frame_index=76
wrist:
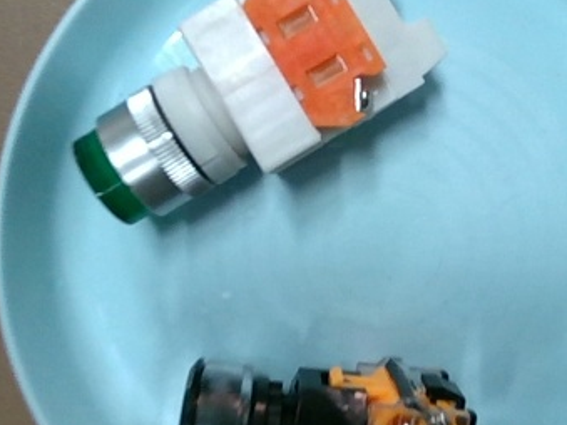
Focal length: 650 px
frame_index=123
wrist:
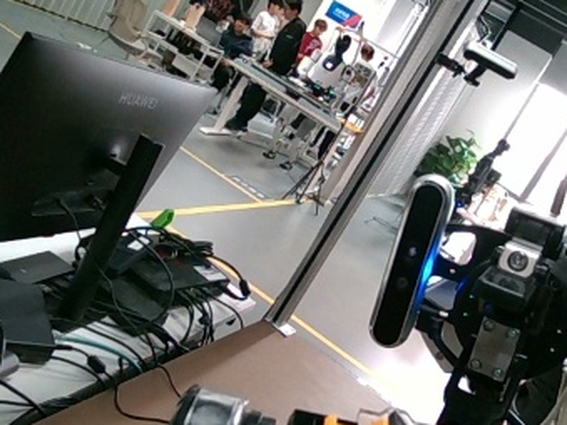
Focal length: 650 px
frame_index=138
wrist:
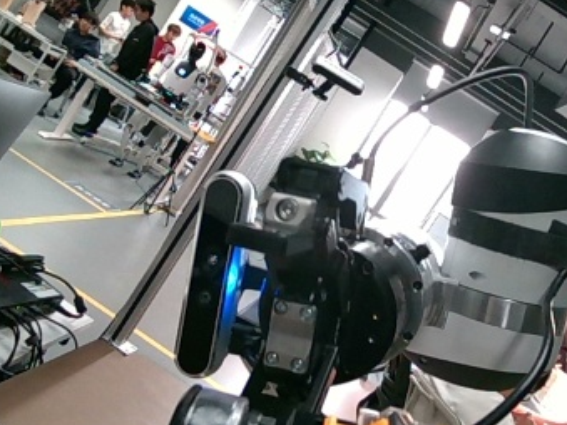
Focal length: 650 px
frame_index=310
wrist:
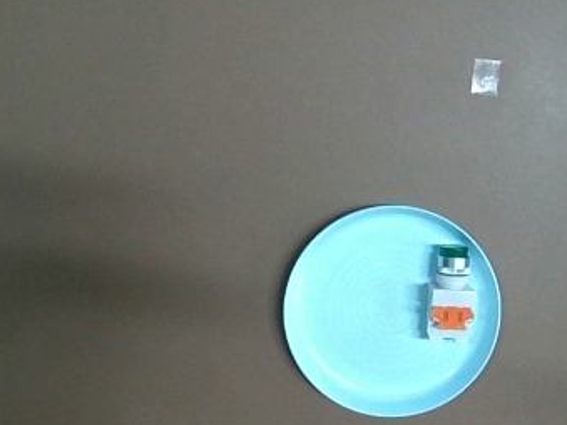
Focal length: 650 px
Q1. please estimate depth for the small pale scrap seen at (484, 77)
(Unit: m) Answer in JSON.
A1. {"result_m": 0.527}

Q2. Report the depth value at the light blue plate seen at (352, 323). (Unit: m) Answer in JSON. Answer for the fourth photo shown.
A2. {"result_m": 0.561}

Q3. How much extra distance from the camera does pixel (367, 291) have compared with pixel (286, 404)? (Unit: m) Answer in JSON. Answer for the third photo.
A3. {"result_m": 0.044}

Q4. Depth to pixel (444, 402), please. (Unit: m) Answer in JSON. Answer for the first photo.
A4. {"result_m": 0.152}

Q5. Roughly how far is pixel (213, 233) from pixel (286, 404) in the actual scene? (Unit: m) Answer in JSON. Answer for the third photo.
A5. {"result_m": 0.079}

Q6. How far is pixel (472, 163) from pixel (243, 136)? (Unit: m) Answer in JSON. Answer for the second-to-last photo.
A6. {"result_m": 0.947}

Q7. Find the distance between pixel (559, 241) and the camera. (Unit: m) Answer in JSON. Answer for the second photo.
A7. {"result_m": 0.374}

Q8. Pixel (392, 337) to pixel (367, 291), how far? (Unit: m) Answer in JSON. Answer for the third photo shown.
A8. {"result_m": 0.027}

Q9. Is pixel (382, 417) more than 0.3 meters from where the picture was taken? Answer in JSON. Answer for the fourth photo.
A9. {"result": true}

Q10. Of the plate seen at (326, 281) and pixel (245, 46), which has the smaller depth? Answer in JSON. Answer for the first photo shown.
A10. {"result": "pixel (245, 46)"}

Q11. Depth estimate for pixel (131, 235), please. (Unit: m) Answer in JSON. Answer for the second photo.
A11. {"result_m": 1.244}

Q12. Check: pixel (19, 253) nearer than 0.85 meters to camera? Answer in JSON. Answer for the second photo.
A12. {"result": false}

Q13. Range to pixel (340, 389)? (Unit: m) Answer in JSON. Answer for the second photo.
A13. {"result_m": 1.278}

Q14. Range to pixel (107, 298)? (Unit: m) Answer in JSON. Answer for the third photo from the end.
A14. {"result_m": 1.107}

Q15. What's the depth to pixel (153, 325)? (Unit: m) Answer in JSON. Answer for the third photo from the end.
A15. {"result_m": 1.110}

